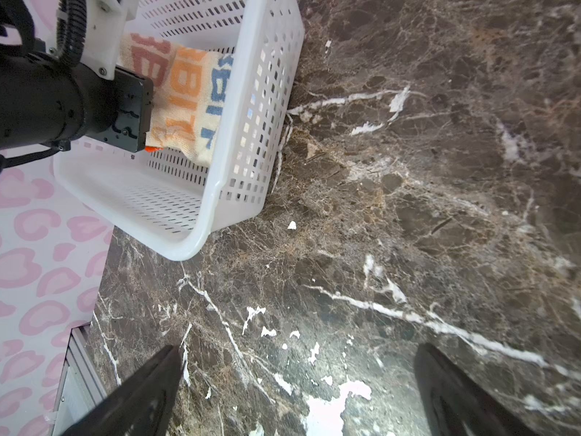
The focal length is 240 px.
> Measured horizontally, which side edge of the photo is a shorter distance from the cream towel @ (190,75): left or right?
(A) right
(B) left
B
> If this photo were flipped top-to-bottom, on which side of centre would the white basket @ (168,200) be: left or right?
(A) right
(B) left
B
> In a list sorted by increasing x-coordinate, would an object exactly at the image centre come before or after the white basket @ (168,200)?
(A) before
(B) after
B
